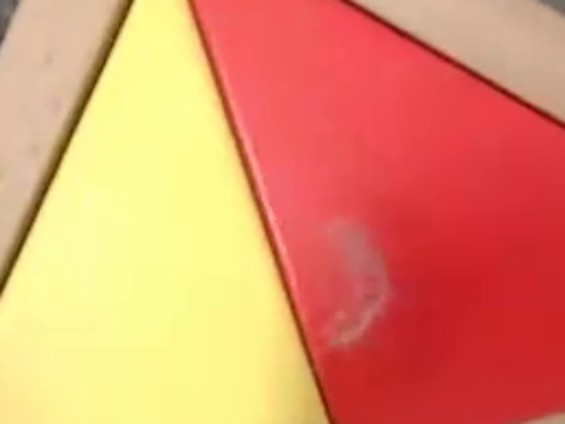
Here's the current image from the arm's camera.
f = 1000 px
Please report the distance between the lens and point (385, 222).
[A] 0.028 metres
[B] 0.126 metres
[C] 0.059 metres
[B] 0.126 metres
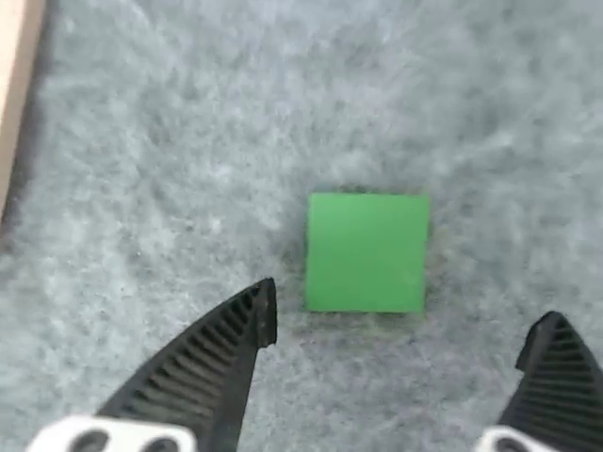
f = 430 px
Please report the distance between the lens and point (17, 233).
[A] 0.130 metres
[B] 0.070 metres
[A] 0.130 metres
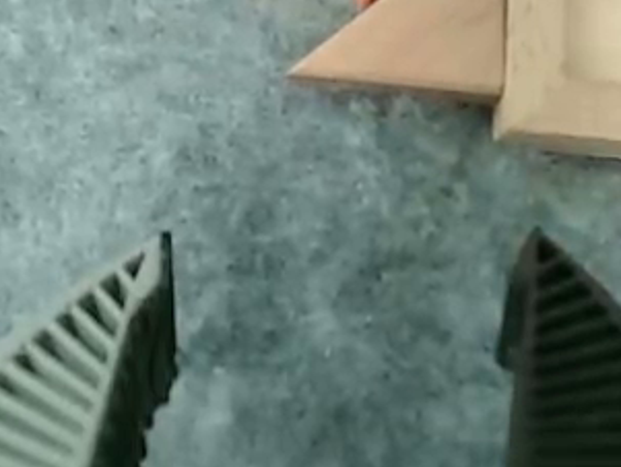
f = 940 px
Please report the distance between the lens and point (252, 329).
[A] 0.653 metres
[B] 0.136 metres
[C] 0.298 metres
[B] 0.136 metres
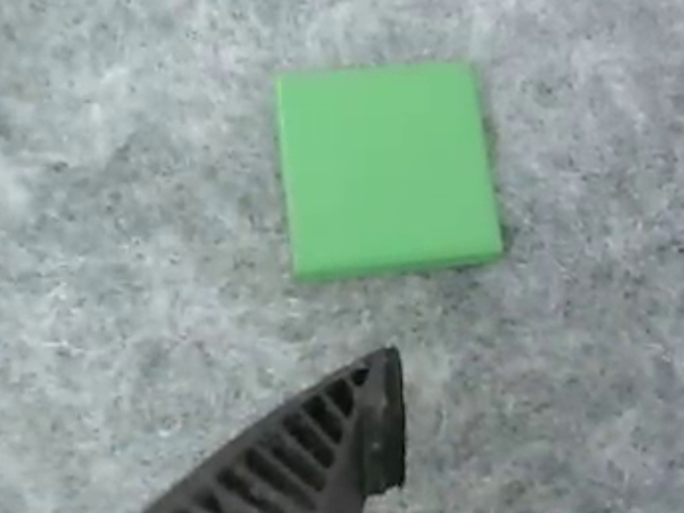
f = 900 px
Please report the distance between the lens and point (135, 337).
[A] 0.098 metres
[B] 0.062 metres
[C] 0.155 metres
[C] 0.155 metres
